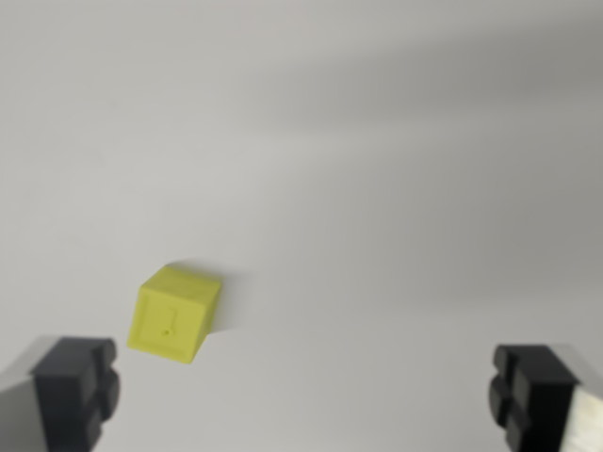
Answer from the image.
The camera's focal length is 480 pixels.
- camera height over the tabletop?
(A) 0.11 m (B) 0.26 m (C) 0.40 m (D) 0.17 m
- (C)
